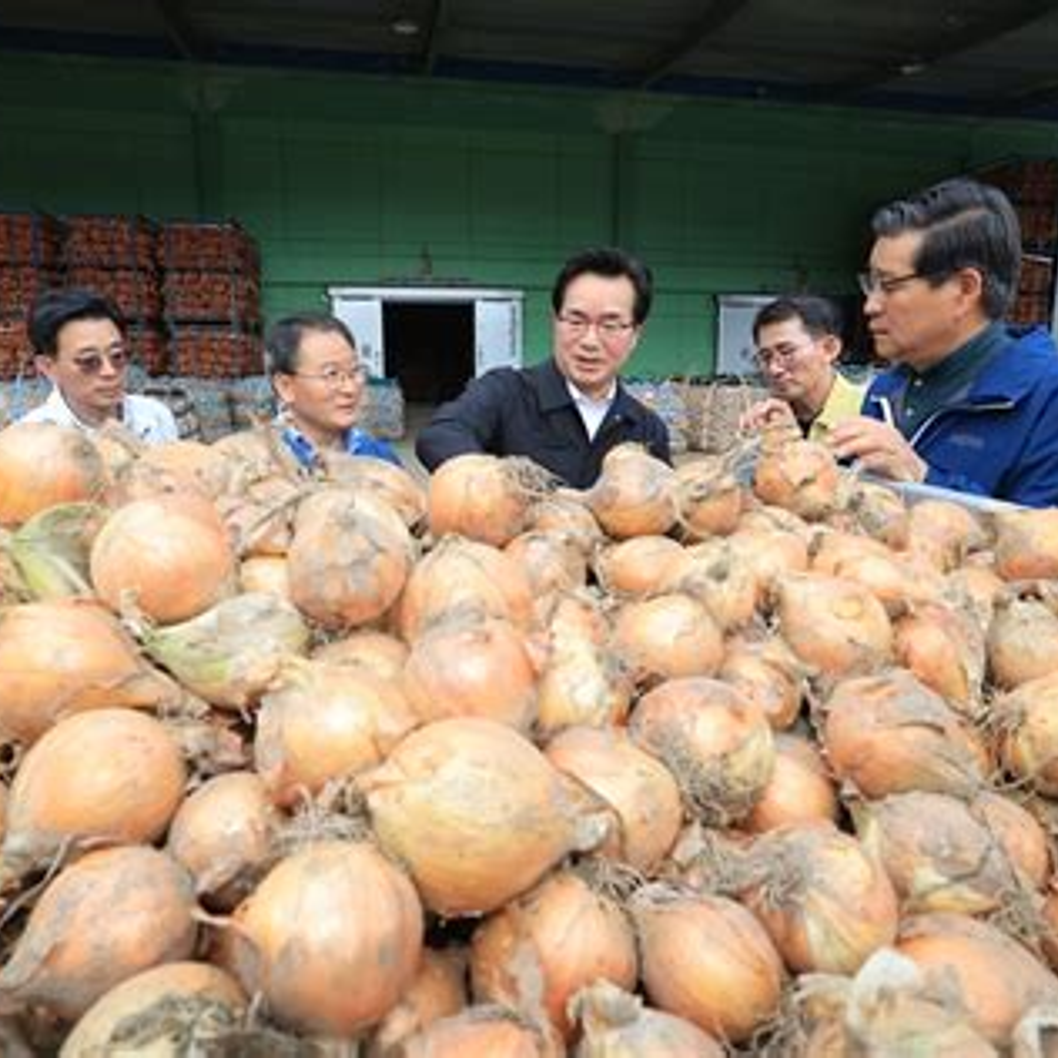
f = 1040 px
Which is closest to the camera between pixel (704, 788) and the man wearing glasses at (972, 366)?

pixel (704, 788)

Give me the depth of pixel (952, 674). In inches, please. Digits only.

51.7

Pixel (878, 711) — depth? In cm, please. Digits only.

119.4

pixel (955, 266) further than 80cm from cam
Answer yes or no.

Yes

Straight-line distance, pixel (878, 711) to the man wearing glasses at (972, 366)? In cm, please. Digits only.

124.3

